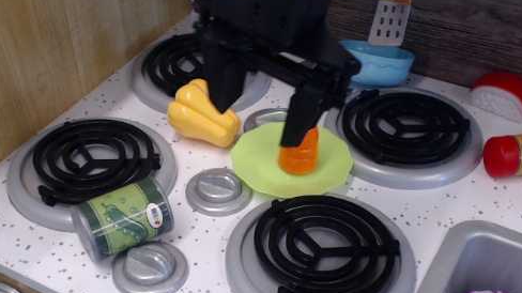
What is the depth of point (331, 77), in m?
0.353
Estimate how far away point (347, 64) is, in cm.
34.3
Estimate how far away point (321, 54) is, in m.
0.345
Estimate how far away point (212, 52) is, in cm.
37.2
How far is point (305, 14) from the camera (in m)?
0.341
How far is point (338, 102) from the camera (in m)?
0.358
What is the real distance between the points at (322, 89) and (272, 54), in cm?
4.0
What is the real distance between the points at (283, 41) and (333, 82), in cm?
3.8
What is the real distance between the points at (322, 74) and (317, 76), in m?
0.003
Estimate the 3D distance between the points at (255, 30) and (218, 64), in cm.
3.6
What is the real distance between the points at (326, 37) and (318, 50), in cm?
1.3
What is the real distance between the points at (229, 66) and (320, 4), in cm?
6.7
